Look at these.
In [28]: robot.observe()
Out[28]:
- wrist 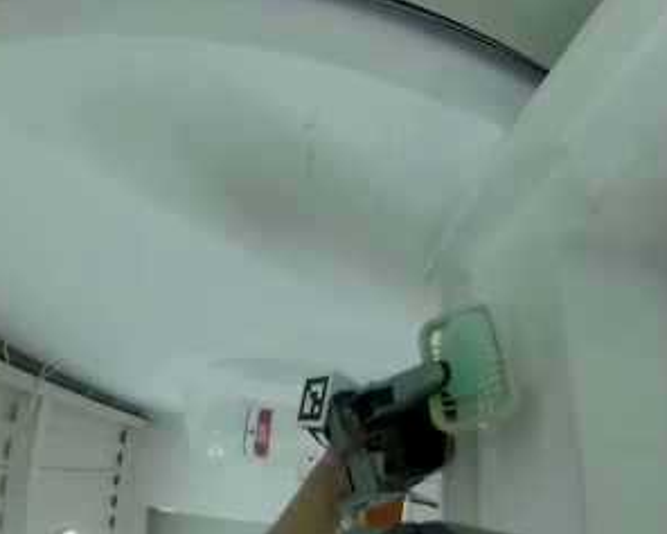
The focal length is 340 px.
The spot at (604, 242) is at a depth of 0.25 m.
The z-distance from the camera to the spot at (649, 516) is 0.14 m.
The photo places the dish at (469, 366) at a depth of 0.29 m.
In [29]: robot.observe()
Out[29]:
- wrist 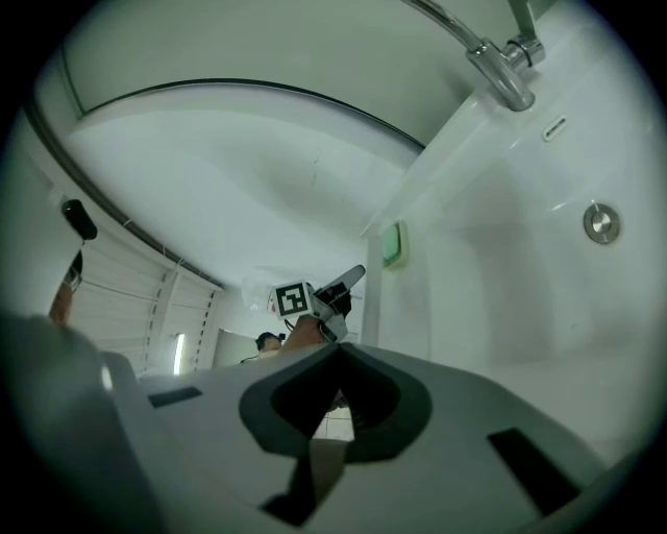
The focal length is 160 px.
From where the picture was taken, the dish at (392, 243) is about 0.37 m away.
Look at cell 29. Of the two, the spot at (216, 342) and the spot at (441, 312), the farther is the spot at (216, 342).
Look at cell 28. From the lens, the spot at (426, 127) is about 0.35 m away.
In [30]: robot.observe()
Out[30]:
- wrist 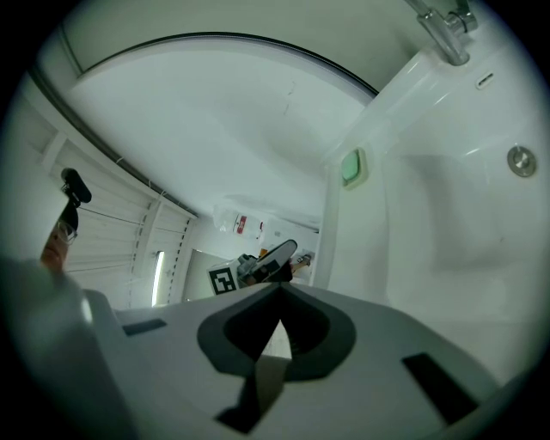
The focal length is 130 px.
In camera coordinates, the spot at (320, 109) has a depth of 0.30 m.
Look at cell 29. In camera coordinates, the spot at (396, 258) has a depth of 0.36 m.
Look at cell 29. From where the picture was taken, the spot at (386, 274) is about 0.41 m away.
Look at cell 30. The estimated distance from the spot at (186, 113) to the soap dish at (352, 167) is 0.66 m.
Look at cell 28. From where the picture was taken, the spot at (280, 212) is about 0.51 m away.
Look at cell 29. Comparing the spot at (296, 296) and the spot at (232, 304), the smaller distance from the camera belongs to the spot at (296, 296).
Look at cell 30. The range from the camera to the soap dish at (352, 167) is 0.33 m.
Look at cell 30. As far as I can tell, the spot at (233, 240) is 3.51 m from the camera.
